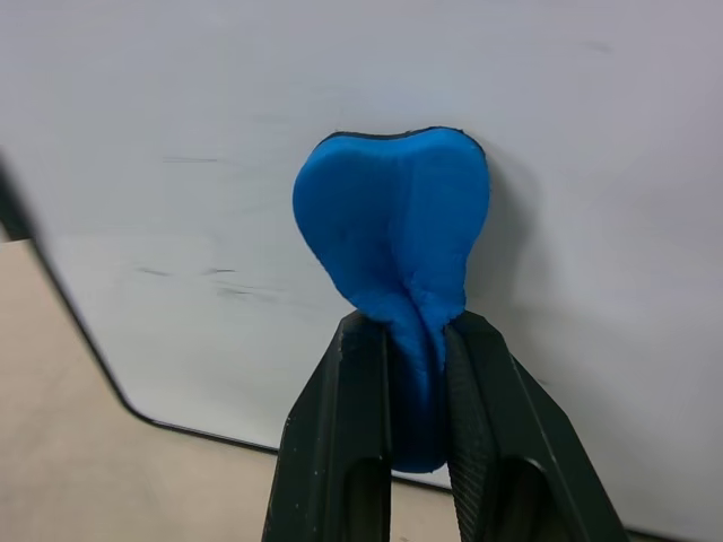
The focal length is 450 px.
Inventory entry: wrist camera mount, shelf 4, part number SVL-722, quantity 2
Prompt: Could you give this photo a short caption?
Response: Gripper pinching a soft blue object

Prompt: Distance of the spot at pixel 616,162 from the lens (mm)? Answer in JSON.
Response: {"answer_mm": 78}

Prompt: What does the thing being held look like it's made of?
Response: Soft foam or fabric

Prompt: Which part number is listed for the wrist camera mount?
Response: The part number listed is SVL-722.

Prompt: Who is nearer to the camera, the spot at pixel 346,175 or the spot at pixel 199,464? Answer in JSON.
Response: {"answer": "spot at pixel 346,175"}

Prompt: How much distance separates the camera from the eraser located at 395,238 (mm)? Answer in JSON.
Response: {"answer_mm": 82}

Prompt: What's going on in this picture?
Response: Two dark gripper fingers are squeezing a soft blue item in front of a white board with a few faint dark marks.

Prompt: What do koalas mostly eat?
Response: Eucalyptus leaves

